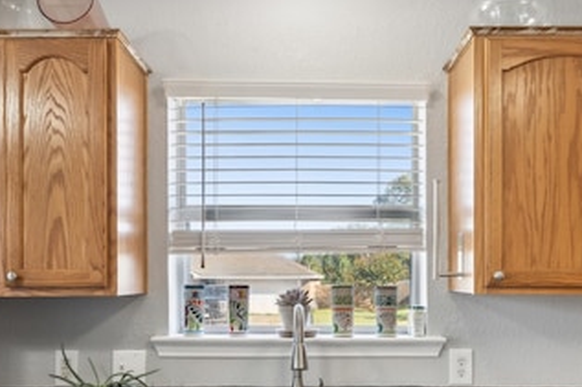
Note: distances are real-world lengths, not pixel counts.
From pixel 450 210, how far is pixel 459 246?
0.56 feet

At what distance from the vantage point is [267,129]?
7.03 ft

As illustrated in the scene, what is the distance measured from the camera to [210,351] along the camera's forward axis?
198 centimetres

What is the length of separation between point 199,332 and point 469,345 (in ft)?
3.12

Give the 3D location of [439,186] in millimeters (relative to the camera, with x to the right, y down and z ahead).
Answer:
(527, -20, 2083)

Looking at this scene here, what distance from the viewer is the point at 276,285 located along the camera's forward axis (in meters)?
2.15

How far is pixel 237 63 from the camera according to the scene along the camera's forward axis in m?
2.14

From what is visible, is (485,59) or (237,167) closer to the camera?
(485,59)

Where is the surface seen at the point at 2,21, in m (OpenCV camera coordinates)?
(-0.93, -0.55, 1.98)

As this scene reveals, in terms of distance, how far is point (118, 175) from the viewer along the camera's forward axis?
5.80ft

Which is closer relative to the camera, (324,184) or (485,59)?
(485,59)

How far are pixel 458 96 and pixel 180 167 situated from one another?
98cm

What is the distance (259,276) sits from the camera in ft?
4.85

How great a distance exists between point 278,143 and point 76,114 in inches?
27.5

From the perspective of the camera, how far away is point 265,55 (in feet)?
7.01

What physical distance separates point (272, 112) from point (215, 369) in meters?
0.94

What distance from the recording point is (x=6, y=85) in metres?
1.77

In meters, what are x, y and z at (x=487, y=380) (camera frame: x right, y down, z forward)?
(0.68, 0.65, 1.96)

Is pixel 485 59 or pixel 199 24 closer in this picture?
pixel 485 59

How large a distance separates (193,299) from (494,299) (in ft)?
3.49

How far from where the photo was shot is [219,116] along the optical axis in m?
2.15
